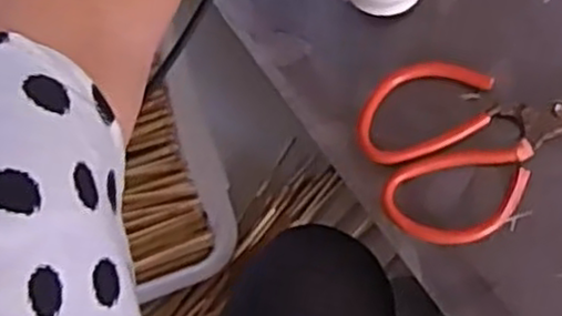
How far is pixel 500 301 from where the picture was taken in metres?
0.44

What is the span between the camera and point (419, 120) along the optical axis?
45.5 centimetres

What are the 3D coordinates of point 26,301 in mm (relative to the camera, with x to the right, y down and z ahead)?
(-72, 40, 233)

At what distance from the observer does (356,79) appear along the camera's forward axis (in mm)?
477

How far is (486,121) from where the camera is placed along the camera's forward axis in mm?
453

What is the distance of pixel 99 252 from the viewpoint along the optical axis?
10.61 inches

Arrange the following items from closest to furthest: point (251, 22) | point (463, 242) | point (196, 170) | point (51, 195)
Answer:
point (51, 195)
point (463, 242)
point (251, 22)
point (196, 170)

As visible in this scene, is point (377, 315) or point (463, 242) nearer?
point (463, 242)

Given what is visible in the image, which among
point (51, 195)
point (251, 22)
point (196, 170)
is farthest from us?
point (196, 170)

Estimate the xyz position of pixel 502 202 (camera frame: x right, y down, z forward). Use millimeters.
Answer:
(124, 25, 438)

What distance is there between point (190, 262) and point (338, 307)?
15.73 inches

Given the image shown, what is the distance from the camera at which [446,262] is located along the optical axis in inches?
17.53

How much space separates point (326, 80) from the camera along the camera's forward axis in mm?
476

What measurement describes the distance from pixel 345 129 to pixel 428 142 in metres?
0.05

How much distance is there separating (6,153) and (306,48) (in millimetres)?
262

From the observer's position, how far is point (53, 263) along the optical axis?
24.6cm

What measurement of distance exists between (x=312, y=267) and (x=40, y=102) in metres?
0.25

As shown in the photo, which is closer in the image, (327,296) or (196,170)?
(327,296)

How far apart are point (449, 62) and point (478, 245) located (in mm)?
108

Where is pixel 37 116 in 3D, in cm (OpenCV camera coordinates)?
(-7.7, -1.3, 25.7)

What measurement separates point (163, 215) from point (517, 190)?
20.50 inches

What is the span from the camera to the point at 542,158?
0.44 m

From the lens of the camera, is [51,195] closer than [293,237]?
Yes
